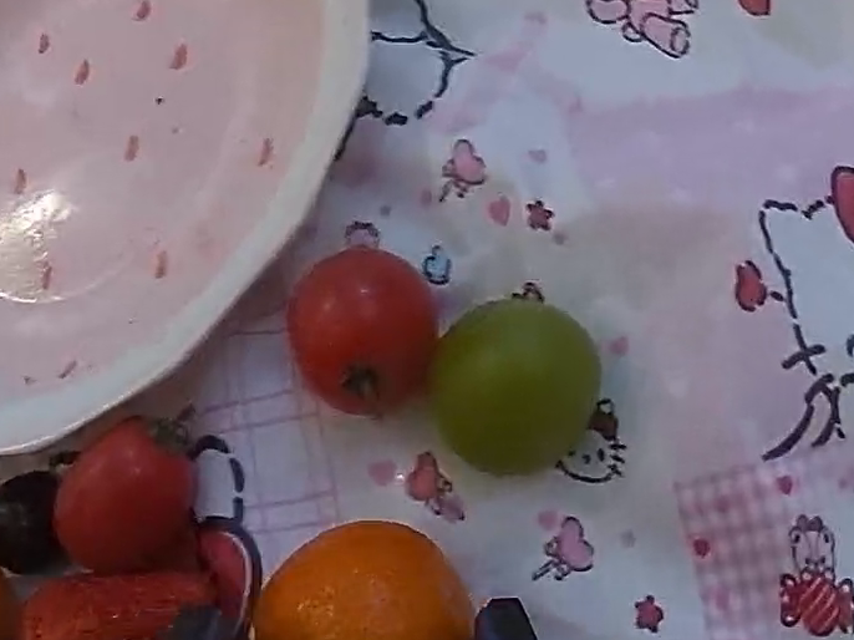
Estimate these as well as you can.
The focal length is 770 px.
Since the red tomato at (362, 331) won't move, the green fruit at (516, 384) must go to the left in the image to meet it.
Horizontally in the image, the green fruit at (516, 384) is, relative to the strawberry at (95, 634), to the right.
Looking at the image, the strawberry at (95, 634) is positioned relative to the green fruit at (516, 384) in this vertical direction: down.
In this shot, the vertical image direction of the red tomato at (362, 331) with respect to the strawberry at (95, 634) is up.
